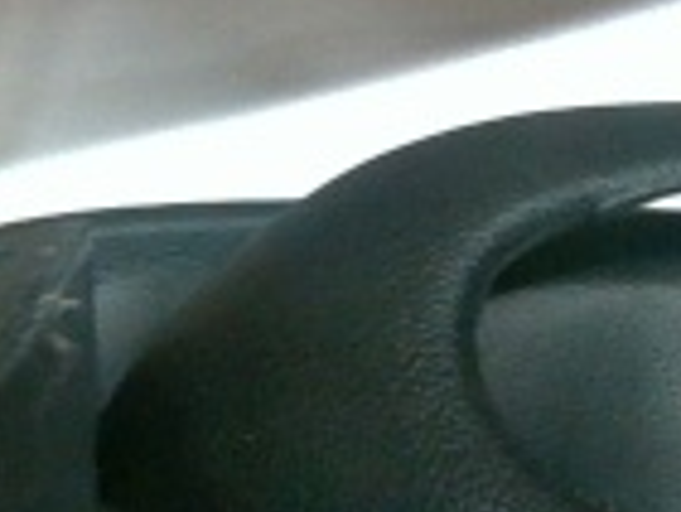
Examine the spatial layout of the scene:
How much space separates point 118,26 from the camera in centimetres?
18.9

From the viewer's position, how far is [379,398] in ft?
0.283

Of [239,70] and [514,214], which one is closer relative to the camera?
[514,214]

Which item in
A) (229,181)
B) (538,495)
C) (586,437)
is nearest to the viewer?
(538,495)

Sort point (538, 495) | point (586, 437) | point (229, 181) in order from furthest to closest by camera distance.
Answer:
1. point (229, 181)
2. point (586, 437)
3. point (538, 495)

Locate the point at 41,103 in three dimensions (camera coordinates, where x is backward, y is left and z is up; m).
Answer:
(-0.179, 0.051, 0.026)

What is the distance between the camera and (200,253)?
117 mm

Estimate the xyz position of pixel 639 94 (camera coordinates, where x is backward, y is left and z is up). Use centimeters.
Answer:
(-18.3, -5.2, 2.8)

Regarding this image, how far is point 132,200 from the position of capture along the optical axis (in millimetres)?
169

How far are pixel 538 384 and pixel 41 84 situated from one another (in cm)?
10.7

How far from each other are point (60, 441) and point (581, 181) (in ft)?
0.159

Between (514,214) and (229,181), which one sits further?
(229,181)

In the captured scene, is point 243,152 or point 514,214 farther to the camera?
point 243,152

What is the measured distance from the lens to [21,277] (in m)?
0.088

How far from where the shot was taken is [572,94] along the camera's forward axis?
183 millimetres

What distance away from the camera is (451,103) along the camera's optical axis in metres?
0.181

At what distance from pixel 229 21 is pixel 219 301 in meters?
0.117

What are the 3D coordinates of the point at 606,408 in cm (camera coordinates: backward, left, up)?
(-11.8, -3.0, -1.7)

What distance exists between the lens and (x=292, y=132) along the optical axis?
17.7 cm

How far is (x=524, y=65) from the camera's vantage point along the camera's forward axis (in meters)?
0.186

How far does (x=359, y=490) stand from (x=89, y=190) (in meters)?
0.099
